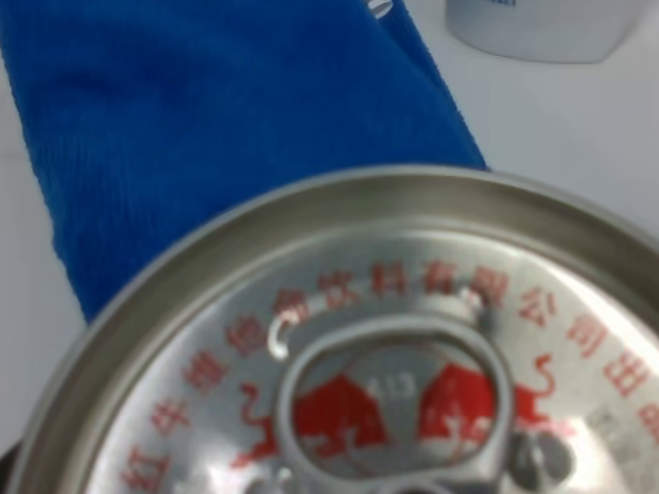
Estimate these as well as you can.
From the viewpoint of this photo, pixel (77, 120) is 0.161 m away.
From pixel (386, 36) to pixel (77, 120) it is 0.065 m.
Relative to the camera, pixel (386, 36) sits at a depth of 0.177 m.
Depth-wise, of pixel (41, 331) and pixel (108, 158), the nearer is pixel (108, 158).
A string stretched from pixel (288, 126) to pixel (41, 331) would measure 0.070 m.
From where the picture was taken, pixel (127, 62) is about 0.170 m away.
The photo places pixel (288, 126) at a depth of 0.161 m.
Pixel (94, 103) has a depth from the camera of 0.164 m.
